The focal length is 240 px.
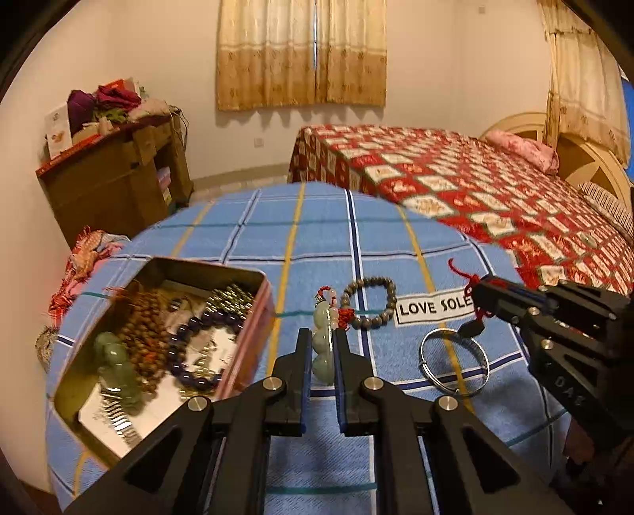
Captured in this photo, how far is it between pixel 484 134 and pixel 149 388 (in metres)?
2.782

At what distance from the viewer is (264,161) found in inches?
79.88

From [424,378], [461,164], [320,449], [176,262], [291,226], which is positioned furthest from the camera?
[461,164]

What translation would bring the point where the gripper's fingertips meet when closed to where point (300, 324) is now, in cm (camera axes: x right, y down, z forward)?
(-1.7, 1.2, 8.7)

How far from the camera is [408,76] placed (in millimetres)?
1661

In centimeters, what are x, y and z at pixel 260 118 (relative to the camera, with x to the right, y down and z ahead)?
(-50.1, -132.3, 173.7)

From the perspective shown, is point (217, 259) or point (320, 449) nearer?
point (320, 449)

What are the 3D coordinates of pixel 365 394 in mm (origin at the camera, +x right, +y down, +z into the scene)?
(15, 41, 74)

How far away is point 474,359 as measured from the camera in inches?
6.95

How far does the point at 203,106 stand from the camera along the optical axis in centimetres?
148.9

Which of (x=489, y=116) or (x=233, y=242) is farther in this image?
(x=489, y=116)

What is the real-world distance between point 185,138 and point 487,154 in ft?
7.248

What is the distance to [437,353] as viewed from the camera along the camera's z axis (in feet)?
0.619

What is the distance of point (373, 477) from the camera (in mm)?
115

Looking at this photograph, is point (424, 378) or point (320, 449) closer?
point (320, 449)

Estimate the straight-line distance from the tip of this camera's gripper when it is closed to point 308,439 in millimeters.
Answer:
80

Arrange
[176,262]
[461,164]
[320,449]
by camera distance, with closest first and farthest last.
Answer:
[320,449]
[176,262]
[461,164]

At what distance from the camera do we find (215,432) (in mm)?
61

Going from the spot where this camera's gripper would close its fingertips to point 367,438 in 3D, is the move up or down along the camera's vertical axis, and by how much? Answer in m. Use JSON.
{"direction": "down", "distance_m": 0.080}

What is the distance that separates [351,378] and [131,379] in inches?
6.53

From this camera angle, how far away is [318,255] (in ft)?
0.934

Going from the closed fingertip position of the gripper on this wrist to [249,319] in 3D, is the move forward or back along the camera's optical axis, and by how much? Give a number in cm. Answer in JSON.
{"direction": "forward", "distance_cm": 3.5}

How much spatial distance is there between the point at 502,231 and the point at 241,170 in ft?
7.012

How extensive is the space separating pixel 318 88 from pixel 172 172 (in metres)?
1.352

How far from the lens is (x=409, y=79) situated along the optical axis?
1680 mm

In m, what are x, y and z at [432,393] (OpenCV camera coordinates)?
(0.089, 0.095, 0.161)

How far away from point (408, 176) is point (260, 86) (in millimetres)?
1736
